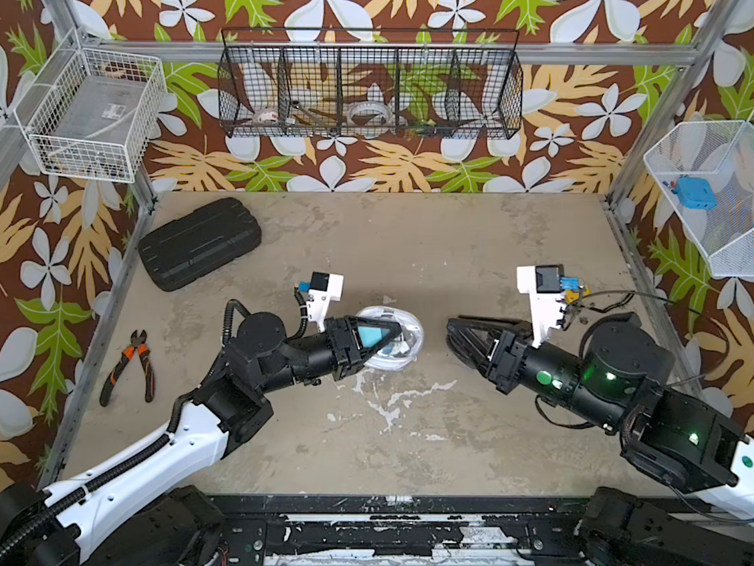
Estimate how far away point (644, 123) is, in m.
1.105
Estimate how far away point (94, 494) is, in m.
0.451
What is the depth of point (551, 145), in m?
1.154
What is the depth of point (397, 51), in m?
0.933
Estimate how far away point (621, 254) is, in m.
1.147
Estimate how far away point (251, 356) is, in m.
0.554
